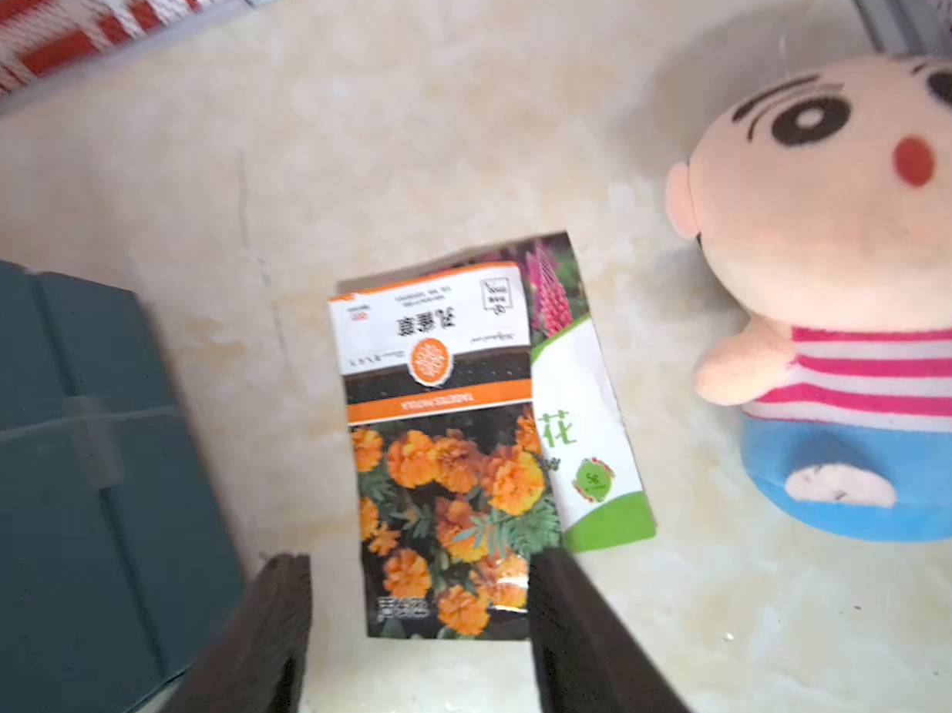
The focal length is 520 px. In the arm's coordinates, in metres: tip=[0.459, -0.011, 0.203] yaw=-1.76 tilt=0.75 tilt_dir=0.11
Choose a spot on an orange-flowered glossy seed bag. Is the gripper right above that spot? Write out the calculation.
Orange-flowered glossy seed bag: pixel (436, 453)
Spot straight below the gripper: (503, 497)
Error right in the image ≈ -0.034 m
Error up in the image ≈ 0.020 m
Image right, in the arm's axes = (cos(yaw), sin(yaw)) = (cos(-1.76), sin(-1.76)) = (-0.188, -0.982)
Image up, in the arm's axes = (-sin(yaw), cos(yaw)) = (0.982, -0.188)
Move = error right × image right + error up × image up = -0.034 × (-0.188, -0.982) + 0.020 × (0.982, -0.188) = (0.026, 0.030) m
Target = tip + move = (0.459, -0.011) + (0.026, 0.030) = (0.485, 0.019) m
Distance to move = √(0.026² + 0.030²) = 0.040 m
Lined up (within 0.02 m)? 0.040 ≥ 0.02, so no
